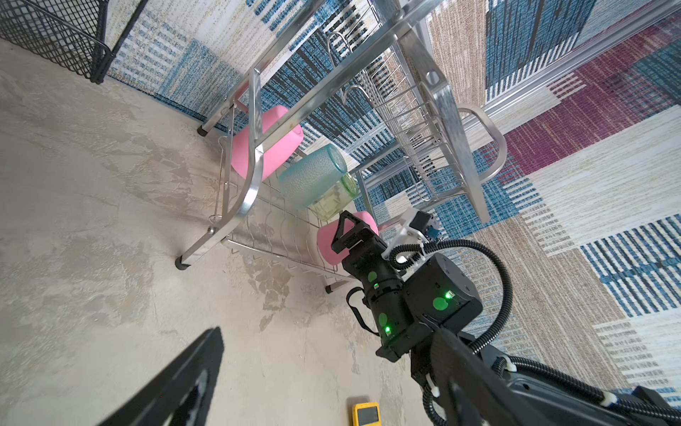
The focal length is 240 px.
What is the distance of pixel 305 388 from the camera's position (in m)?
0.363

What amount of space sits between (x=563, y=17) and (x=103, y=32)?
83.7 cm

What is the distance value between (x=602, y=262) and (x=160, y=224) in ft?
2.983

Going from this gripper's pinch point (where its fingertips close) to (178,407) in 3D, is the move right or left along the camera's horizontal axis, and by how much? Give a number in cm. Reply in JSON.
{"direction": "left", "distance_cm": 4.2}

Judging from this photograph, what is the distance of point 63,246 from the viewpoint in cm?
21.7

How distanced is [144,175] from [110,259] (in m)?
0.110

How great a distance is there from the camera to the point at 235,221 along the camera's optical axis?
0.247 meters

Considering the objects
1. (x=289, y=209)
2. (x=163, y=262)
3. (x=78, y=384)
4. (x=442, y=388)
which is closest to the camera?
(x=442, y=388)

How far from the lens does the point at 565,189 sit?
2.032 feet

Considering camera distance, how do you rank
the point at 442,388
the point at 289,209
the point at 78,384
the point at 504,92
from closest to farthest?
the point at 442,388, the point at 78,384, the point at 289,209, the point at 504,92

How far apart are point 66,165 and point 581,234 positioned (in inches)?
38.32

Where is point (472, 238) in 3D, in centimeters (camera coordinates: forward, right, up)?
(72.2, 44.5, -9.2)

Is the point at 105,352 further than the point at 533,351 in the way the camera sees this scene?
No

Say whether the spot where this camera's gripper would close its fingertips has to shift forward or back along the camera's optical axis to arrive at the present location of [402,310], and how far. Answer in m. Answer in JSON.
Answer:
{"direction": "forward", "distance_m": 0.201}

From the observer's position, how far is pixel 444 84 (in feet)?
0.527

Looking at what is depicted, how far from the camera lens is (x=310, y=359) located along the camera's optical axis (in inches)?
15.66

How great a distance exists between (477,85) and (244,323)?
0.756m

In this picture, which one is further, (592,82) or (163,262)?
(592,82)

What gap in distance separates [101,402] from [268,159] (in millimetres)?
287

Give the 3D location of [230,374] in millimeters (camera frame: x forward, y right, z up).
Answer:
(286, -116, -190)

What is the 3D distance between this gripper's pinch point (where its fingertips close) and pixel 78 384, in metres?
0.235

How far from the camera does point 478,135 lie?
75.6 cm

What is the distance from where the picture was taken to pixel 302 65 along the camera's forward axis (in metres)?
0.442

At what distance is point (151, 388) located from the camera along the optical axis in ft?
0.214

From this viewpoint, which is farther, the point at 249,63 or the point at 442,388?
the point at 249,63

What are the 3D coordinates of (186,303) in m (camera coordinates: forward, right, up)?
(0.280, -0.164, -0.107)

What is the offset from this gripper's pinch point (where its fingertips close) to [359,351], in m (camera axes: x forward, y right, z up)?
(0.424, 0.073, -0.247)
